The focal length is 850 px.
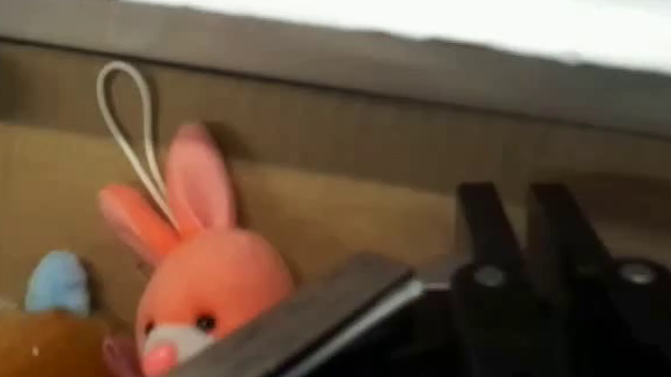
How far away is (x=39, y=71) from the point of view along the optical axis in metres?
0.21

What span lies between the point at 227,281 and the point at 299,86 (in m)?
0.05

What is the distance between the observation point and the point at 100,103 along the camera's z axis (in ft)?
0.69

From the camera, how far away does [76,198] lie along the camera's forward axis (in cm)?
21.4

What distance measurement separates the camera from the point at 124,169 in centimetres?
20.9

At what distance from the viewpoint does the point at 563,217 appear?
0.466 ft

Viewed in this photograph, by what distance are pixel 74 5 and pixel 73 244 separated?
0.272ft

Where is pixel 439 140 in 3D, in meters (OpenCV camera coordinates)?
(0.023, -0.011, 0.188)

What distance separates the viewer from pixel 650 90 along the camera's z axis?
127 millimetres

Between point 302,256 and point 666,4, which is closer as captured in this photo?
point 666,4

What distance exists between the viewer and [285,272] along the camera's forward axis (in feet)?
0.62

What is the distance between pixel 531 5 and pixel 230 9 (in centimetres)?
4.5

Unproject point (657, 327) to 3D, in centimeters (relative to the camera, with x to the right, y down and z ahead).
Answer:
(4.1, 1.8, 10.5)

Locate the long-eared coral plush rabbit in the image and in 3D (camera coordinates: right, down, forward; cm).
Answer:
(218, 280), at (-2.5, 1.9, 18.2)

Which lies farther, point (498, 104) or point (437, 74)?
point (498, 104)

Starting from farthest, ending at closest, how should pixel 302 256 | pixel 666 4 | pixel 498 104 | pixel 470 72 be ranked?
pixel 302 256, pixel 498 104, pixel 470 72, pixel 666 4

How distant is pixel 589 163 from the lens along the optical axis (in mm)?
179

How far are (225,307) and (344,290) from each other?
6.3cm
